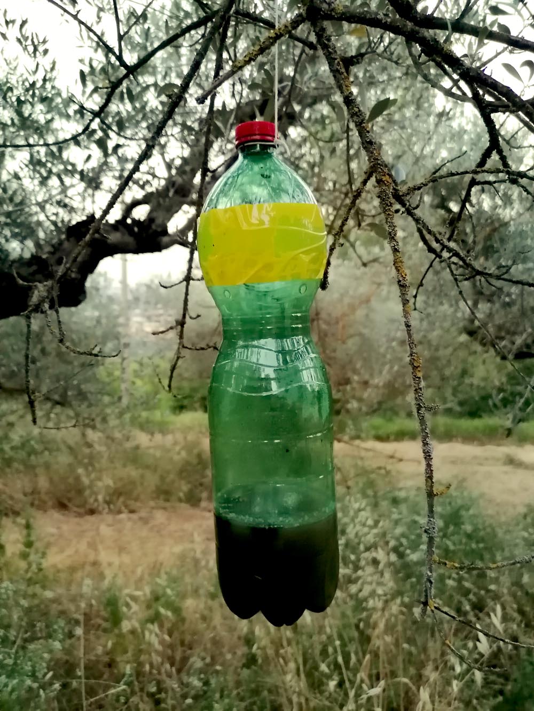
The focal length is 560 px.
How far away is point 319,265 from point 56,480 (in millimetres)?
824

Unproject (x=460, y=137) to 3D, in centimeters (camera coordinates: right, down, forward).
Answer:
(39, -44, 112)

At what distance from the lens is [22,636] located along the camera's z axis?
104 cm

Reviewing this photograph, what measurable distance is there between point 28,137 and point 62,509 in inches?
28.2

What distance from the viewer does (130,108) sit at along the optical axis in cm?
103

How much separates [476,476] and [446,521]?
12 cm

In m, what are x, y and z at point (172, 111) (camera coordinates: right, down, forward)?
(-0.07, -0.19, 0.42)

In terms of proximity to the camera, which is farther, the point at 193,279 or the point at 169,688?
the point at 169,688

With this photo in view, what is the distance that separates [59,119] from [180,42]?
266 millimetres

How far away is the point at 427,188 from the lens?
1.07 m

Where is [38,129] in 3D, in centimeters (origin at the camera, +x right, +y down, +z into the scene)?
(-41, -41, 101)

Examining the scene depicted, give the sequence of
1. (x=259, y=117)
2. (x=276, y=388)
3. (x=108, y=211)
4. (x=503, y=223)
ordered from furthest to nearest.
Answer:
(x=503, y=223) → (x=259, y=117) → (x=276, y=388) → (x=108, y=211)

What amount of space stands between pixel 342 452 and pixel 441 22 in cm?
90

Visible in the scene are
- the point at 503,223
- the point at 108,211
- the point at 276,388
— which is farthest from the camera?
the point at 503,223

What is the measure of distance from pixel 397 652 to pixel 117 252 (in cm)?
93

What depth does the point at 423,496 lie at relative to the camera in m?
1.16

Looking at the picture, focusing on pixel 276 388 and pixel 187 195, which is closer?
pixel 276 388

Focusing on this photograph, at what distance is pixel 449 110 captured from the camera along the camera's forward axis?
109 centimetres

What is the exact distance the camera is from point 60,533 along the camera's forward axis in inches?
44.1

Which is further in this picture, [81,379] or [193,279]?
[81,379]

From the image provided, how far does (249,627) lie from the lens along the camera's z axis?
3.45ft

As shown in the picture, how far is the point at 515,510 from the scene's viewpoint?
114 centimetres

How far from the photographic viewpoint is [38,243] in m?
1.02
